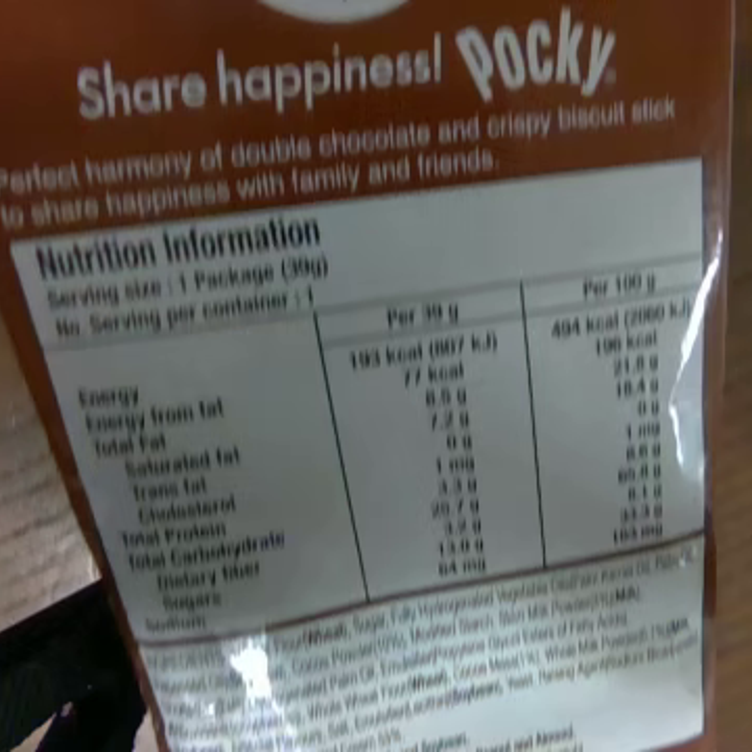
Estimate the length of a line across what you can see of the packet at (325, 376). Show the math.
Real size ~ 7.3 cm
Edge pixels: (26, 376), (717, 376)
Size in pixels = 717 - 26 = 691 px
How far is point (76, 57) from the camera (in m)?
0.058
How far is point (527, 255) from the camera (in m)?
0.069
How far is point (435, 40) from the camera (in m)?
0.062
